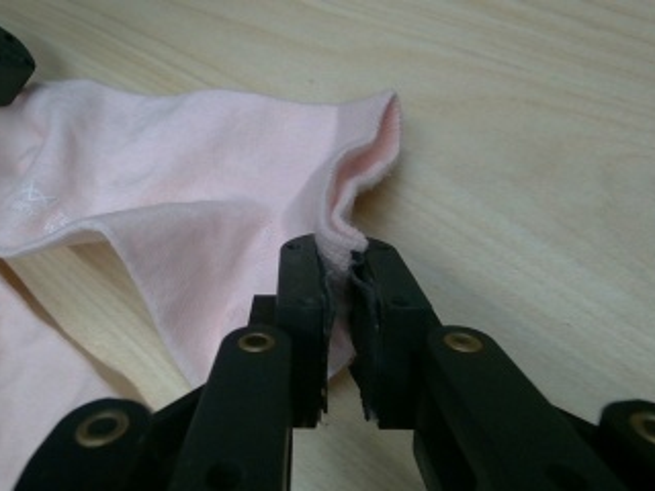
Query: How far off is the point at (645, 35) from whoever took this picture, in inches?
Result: 5.5 in
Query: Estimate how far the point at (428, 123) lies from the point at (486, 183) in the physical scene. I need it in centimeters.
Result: 2.6 cm
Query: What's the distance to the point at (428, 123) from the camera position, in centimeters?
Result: 14.0 cm
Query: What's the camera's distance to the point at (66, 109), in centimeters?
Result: 15.7 cm
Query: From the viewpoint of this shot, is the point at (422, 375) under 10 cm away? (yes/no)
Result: Yes
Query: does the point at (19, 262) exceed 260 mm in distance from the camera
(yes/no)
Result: No
